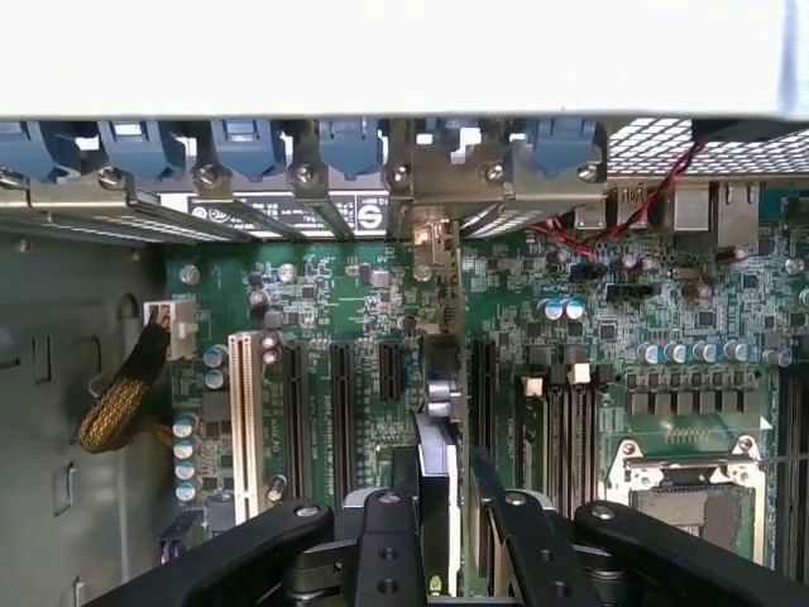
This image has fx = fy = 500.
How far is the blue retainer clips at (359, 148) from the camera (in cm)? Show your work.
Actual size ≈ 1.2 cm
Edges: (319, 150), (382, 148)
Size in pixels = √((382 - 319)² + (150 - 148)²) = 63 px
Distance = focal length × actual size / size in pixels = 500 × 1.2 / 63 = 9.5 cm
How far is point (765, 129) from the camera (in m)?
0.082
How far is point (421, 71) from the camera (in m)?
0.064
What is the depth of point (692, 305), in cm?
22.3
